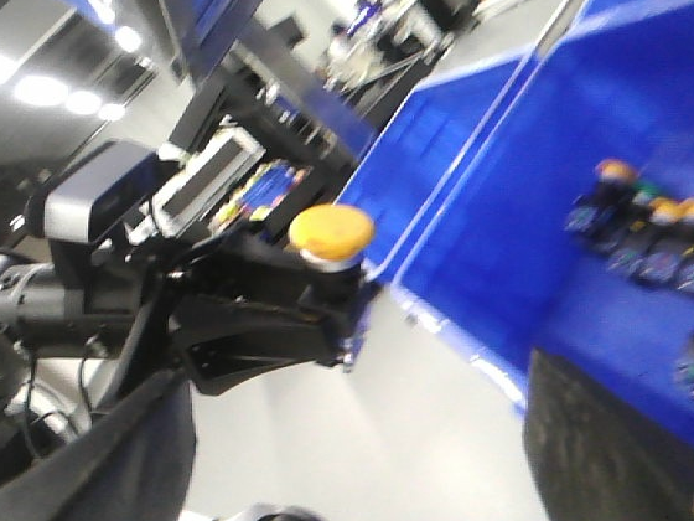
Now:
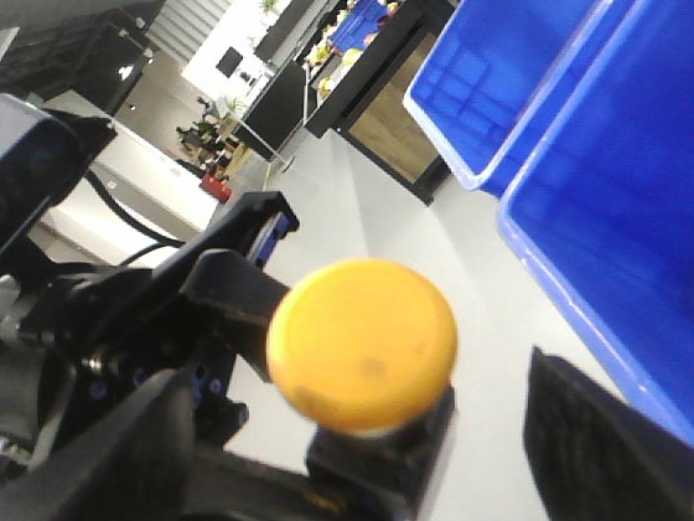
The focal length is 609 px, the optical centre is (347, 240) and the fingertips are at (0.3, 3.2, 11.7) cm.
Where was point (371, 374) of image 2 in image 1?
[337, 234]
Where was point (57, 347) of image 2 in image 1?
[155, 264]
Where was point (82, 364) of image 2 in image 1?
[167, 276]
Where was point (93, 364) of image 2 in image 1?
[175, 274]
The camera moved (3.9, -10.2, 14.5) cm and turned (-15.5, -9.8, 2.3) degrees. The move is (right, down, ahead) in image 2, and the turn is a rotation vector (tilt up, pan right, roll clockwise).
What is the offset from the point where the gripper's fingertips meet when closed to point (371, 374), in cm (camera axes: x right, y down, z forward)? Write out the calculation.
Same point in image 1: (337, 234)
Lens distortion: small
With the camera's turn undone = (337, 234) rotated by (15.5, 9.8, -2.3) degrees = (441, 61)
Disparity in y = 61 - 374 = -313 px
Pixels from centre = 61 - 240 = -179 px
Depth = (focal length * move down - pixels from centre * move ahead) / disparity = (609 * (-10.2) - (-179) * 14.5) / (-313) = (-6211.8 - (-2595.5)) / (-313) = -3616.3 / (-313) = 11.6 cm
Right of the camera = (x - centre x) * depth / focal length = (371 - 347) * 11.6 / 609 = 0.5 cm
Down from the camera = (y - centre y) * depth / focal length = (374 - 240) * 11.6 / 609 = 2.6 cm
Offset = (right, down, depth) - fingertips = (0.5, 2.6, 11.6) - (0.3, 3.2, 11.7) = (0.2, -0.6, -0.1) cm
Would closing now pinch that exact spot? yes
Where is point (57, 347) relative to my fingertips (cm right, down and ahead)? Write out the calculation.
Same point in image 1: (155, 264)
Lens distortion: small
With the camera's turn undone = (155, 264) rotated by (15.5, 9.8, -2.3) degrees = (260, 104)
Disparity in y = 104 - 347 = -243 px
Pixels from centre = 104 - 240 = -136 px
Depth = (focal length * move down - pixels from centre * move ahead) / disparity = (609 * (-10.2) - (-136) * 14.5) / (-243) = (-6211.8 - (-1972)) / (-243) = -4239.8 / (-243) = 17.4 cm
Right of the camera = (x - centre x) * depth / focal length = (57 - 347) * 17.4 / 609 = -8.3 cm
Down from the camera = (y - centre y) * depth / focal length = (347 - 240) * 17.4 / 609 = 3.1 cm
Offset = (right, down, depth) - fingertips = (-8.3, 3.1, 17.4) - (0.3, 3.2, 11.7) = (-8.6, -0.1, 5.7) cm
Would closing now pinch that exact spot? no
